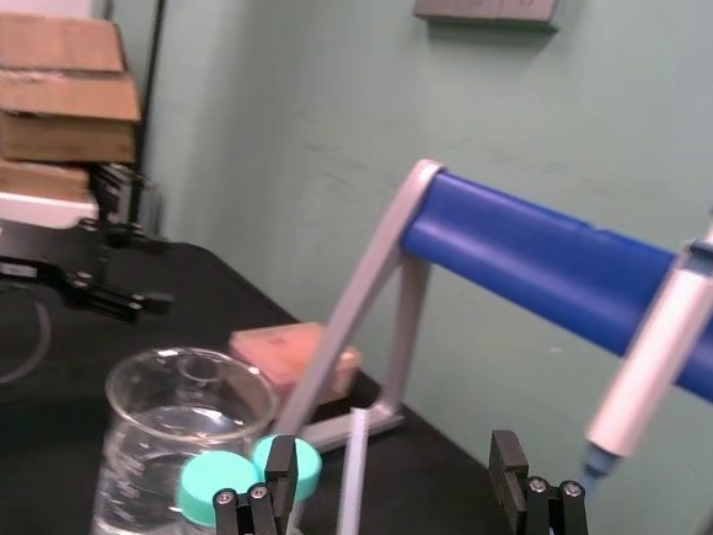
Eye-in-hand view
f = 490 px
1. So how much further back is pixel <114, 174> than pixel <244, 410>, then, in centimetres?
134.7 centimetres
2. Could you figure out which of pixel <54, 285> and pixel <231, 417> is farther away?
pixel <54, 285>
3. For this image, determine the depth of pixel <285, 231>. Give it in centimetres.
118.5 centimetres
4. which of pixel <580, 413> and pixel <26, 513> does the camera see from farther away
pixel <580, 413>
